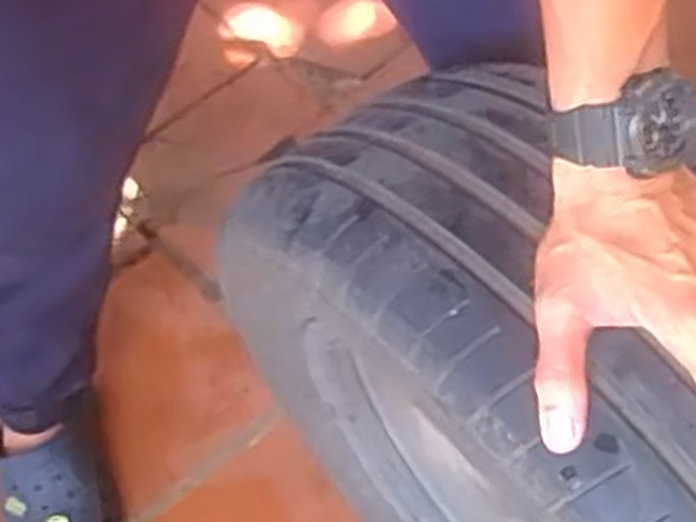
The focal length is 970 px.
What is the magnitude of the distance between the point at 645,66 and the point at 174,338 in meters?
0.950

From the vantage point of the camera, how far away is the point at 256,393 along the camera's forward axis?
1.235 meters

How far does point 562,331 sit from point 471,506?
0.567m

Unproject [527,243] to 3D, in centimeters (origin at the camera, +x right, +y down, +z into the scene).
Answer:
(9.5, -0.8, 49.8)

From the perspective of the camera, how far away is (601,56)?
43.0 cm

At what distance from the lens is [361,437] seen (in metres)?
0.943

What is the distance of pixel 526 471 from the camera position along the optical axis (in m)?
0.452

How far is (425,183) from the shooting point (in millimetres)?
543

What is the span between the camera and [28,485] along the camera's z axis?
1.171 meters

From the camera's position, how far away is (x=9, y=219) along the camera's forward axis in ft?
2.627

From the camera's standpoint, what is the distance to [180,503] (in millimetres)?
1184

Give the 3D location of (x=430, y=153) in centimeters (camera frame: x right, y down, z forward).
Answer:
(5.1, -6.0, 56.6)

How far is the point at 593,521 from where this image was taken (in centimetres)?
43.3

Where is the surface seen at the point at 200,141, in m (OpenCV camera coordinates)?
(-0.202, -0.168, 1.527)
